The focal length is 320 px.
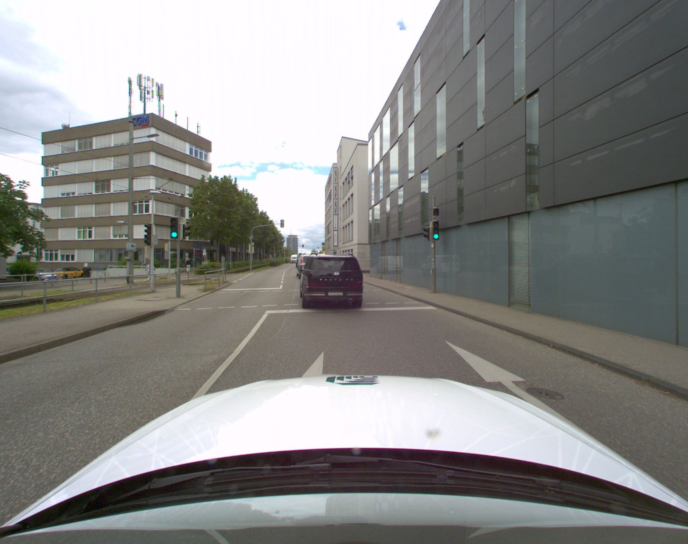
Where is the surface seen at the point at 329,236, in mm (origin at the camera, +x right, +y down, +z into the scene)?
(-3374, -8152, 73187)

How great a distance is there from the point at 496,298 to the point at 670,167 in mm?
5874

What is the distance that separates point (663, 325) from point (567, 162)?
3.93 metres

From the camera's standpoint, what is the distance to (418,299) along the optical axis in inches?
474

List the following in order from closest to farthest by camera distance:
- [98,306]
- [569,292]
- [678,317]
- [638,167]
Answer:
[678,317] → [638,167] → [569,292] → [98,306]

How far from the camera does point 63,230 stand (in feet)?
161

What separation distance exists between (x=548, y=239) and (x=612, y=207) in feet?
5.99

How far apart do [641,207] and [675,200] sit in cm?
58

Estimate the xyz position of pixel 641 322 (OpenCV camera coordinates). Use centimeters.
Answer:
(565, 93, 602)

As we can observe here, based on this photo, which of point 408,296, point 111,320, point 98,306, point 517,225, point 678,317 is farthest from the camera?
point 408,296

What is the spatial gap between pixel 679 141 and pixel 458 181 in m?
7.77

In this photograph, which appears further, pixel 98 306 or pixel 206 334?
pixel 98 306

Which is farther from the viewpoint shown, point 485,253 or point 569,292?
point 485,253

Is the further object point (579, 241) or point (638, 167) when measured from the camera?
point (579, 241)

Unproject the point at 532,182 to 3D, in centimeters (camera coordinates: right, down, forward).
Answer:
(530, -249, 873)

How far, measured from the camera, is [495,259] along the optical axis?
10.5 m

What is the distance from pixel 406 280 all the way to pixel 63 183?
2228 inches

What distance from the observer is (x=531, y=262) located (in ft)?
29.3

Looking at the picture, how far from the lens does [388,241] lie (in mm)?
23394

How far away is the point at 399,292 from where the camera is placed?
15.0 metres

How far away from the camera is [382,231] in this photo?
24.9 meters

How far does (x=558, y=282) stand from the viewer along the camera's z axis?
7929mm

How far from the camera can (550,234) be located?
811 centimetres
